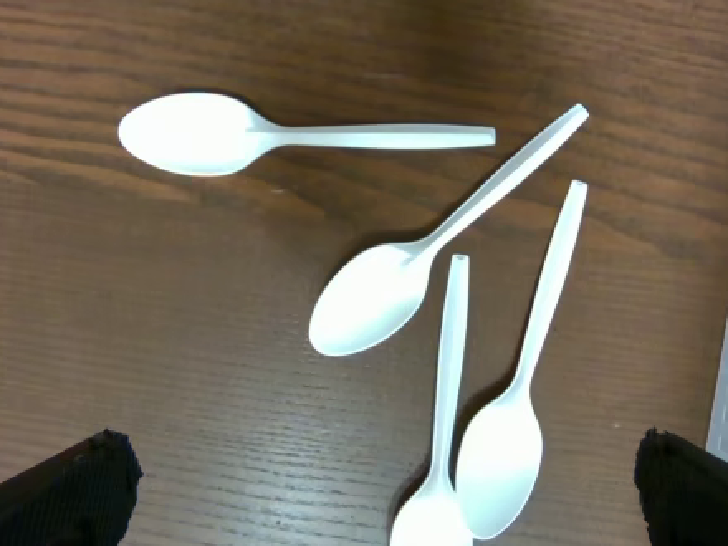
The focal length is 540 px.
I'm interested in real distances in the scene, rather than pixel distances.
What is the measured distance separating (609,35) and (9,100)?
0.937 feet

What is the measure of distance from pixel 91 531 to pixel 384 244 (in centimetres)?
17.7

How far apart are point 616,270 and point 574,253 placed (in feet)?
0.071

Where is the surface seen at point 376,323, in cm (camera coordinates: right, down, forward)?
(0.6, 2.3, 24.1)

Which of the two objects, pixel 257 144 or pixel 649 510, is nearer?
pixel 649 510

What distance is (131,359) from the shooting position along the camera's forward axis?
0.822 ft

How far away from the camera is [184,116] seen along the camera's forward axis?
0.241 meters

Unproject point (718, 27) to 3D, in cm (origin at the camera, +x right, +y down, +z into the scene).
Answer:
(17.4, -12.1, 25.5)

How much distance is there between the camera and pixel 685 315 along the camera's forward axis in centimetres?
25.3

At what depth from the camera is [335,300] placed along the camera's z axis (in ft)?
0.788

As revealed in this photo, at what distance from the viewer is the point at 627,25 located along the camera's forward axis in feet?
0.837

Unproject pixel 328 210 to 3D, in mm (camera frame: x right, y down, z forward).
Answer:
(-16, -29, 252)

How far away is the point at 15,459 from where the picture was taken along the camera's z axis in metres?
0.249

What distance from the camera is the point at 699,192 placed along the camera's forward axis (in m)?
0.254

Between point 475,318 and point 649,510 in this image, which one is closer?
point 649,510

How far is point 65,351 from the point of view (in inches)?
9.85

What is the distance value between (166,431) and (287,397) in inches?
2.27

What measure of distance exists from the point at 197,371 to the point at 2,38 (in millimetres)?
179

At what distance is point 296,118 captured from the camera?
0.830 ft

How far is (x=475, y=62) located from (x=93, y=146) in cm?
18.4

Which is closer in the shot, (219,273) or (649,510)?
(649,510)
